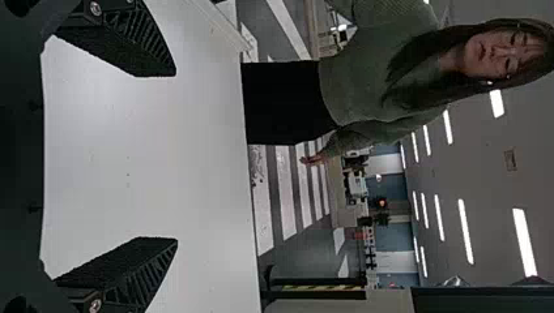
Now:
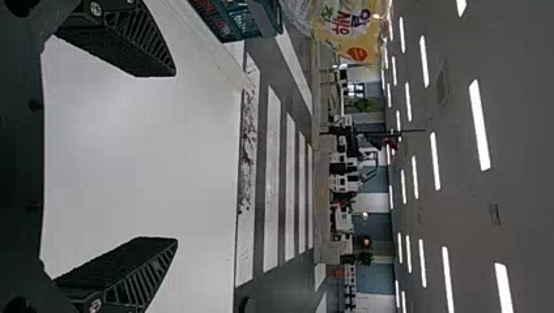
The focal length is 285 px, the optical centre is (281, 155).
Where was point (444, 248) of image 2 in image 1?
[460, 200]
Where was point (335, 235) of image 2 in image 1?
[350, 199]
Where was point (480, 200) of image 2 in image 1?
[494, 148]
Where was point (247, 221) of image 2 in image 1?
[262, 192]
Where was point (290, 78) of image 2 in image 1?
[289, 46]
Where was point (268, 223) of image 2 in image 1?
[283, 193]
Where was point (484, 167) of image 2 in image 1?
[497, 114]
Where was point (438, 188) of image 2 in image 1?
[450, 142]
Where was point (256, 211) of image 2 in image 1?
[270, 183]
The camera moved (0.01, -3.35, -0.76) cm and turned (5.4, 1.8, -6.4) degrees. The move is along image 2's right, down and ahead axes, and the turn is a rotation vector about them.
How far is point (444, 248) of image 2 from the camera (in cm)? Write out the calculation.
In image 1: (460, 200)
Lens distortion: small
With the camera's turn undone = (460, 200) rotated by (-5.4, -1.8, 6.4) degrees = (444, 246)
Disparity in y = 246 - 248 = -2 px, too small to triangulate
Depth ≈ 559.9 cm
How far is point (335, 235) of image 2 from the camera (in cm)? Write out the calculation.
In image 1: (350, 199)
Lens distortion: small
With the camera's turn undone = (350, 199) rotated by (-5.4, -1.8, 6.4) degrees = (335, 234)
Disparity in y = 234 - 235 = -1 px, too small to triangulate
Depth ≈ 928.7 cm
